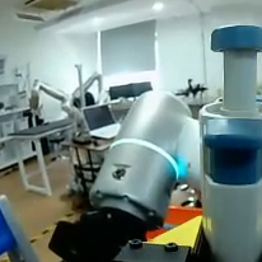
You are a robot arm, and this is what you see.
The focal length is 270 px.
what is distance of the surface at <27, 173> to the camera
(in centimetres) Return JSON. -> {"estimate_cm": 417}
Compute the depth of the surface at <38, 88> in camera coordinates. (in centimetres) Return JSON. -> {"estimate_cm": 278}
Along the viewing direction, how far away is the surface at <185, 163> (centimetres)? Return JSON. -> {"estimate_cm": 33}
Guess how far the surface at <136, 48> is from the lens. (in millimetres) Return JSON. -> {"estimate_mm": 6003}
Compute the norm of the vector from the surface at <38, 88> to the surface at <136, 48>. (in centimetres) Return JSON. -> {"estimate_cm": 369}
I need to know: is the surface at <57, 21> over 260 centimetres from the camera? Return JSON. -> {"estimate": true}
